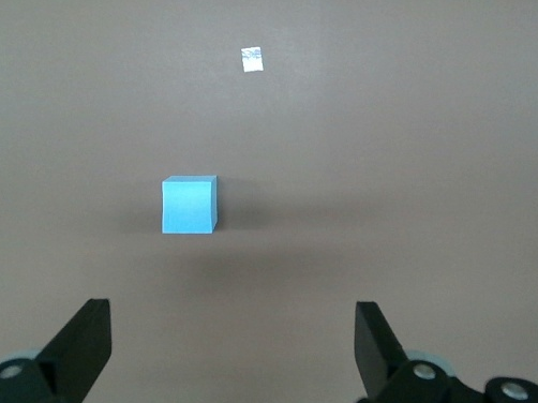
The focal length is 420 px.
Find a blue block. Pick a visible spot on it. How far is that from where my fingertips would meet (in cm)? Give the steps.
Where the fingertips would meet: pixel (234, 309), depth ≈ 16.4 cm
Blue block: pixel (189, 196), depth ≈ 48.4 cm
Forward = object depth - fingertip depth = 48.4 - 16.4 = 32.0 cm
Right of the fingertips ≈ -7.3 cm
Down from the fingertips ≈ -1.1 cm
Total distance = sqrt(forward^2 + right^2 + down^2) = sqrt(32.0^2 + (-7.3)^2 + (-1.1)^2) = 32.8 cm
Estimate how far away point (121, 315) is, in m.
0.55
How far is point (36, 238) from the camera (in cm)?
54.5
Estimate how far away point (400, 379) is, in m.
0.10
